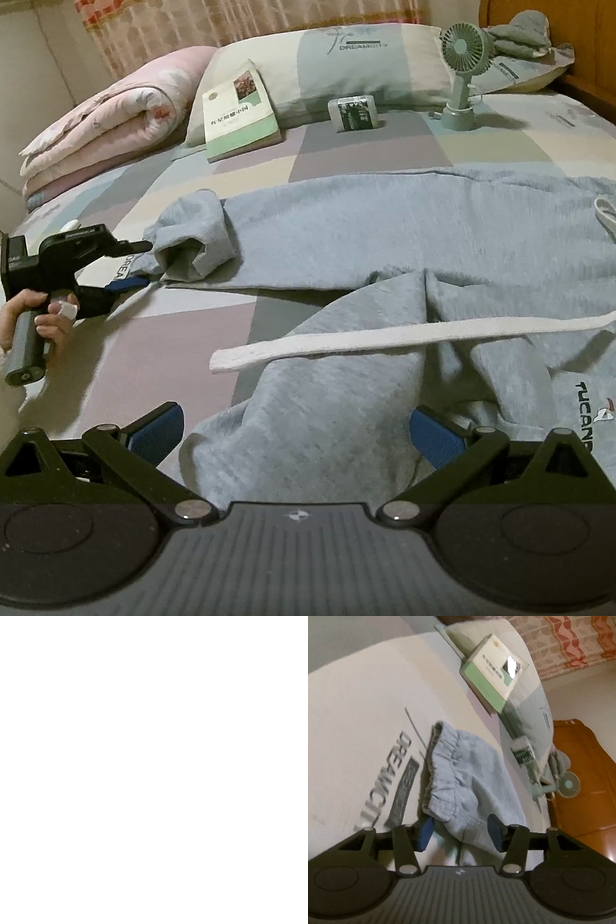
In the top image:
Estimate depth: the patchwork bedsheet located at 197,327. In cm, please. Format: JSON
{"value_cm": 33}
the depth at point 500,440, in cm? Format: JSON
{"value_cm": 8}
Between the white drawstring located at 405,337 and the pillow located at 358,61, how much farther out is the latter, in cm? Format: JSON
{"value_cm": 45}
